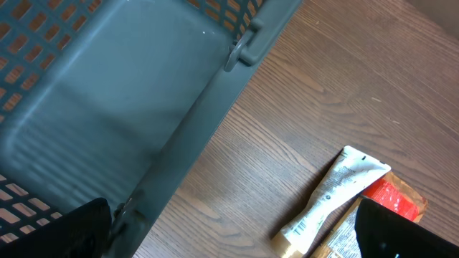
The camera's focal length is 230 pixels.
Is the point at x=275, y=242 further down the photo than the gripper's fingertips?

Yes.

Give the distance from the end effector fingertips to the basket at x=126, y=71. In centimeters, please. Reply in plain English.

Right now, the basket at x=126, y=71 is 34.0 centimeters from the gripper tips.

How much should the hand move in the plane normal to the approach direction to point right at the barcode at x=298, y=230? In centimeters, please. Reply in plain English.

Aligning the claw with the barcode at x=298, y=230 in the gripper frame takes 9.9 centimeters right and 20.5 centimeters down.

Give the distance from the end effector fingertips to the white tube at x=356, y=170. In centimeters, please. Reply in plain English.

Right now, the white tube at x=356, y=170 is 32.5 centimeters from the gripper tips.

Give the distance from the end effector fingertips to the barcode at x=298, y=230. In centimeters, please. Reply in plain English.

Right now, the barcode at x=298, y=230 is 28.2 centimeters from the gripper tips.

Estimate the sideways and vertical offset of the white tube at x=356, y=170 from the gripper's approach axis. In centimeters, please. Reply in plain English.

Aligning the claw with the white tube at x=356, y=170 in gripper coordinates takes 19.2 centimeters right and 14.0 centimeters down.

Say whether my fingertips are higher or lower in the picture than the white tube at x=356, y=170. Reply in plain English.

In the picture, the fingertips appear lower than the white tube at x=356, y=170.

